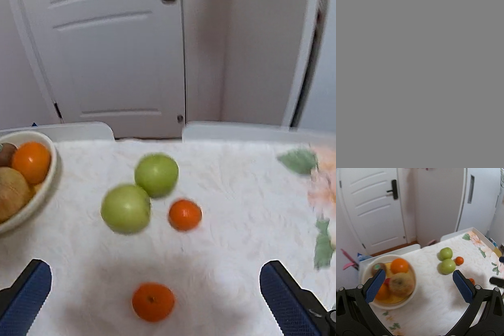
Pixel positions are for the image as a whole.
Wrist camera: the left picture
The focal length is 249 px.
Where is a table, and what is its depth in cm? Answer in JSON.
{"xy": [234, 321], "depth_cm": 20.5}
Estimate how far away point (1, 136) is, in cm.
37.8
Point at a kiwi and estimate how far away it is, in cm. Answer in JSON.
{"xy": [0, 155], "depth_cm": 32.9}
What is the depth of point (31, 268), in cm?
9.3
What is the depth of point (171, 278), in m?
0.241
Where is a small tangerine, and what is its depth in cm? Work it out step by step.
Location: (184, 215)
Edges: (168, 210), (200, 221)
Size in the image = √((200 − 168)² + (221 − 210)²) = 34 px
Actual size ≈ 3.6 cm
Distance from the camera = focal length × actual size / size in the image = 249 × 3.6 / 34 = 26.4 cm
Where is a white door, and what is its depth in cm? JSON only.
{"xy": [108, 17], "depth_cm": 89.4}
